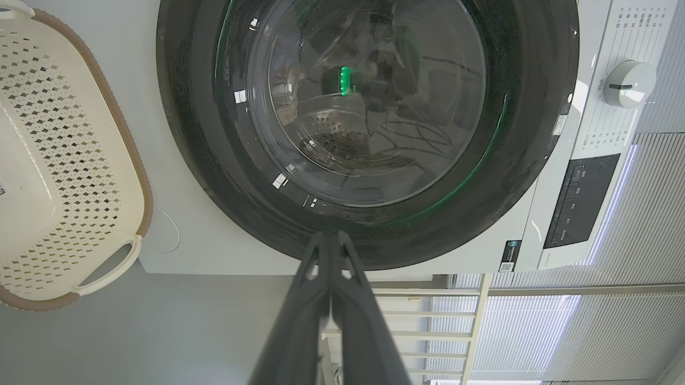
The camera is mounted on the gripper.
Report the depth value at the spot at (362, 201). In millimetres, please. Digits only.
406
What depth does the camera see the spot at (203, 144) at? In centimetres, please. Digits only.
35.2
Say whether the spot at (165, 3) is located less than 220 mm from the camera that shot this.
No
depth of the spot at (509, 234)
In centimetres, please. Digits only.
42.3
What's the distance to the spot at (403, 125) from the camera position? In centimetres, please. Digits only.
37.7
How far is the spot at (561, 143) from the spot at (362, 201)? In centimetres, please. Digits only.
25.3
